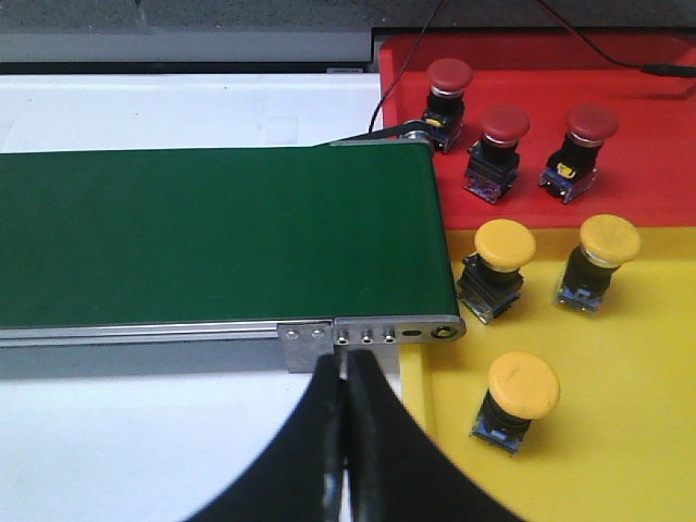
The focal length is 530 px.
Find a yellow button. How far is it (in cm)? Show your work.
Pixel: (523, 383)
Edge pixels: (501, 407), (545, 362)
Size in pixels = √((545 − 501)² + (407 − 362)²) = 63 px
True size ≈ 3.5 cm
Distance = focal length × true size ÷ size in pixels = 530 × 3.5 ÷ 63 = 29.4 cm
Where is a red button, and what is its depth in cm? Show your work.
Pixel: (591, 122)
Edge pixels: (567, 122), (618, 122)
Size in pixels = 618 − 567 = 51 px
True size ≈ 3.7 cm
Distance = focal length × true size ÷ size in pixels = 530 × 3.7 ÷ 51 = 38.5 cm
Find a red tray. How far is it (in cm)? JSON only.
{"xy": [542, 73], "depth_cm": 56.4}
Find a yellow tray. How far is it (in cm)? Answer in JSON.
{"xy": [612, 454], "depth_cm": 33.4}
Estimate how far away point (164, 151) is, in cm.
40.3
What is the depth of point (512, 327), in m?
0.39
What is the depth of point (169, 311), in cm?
32.3
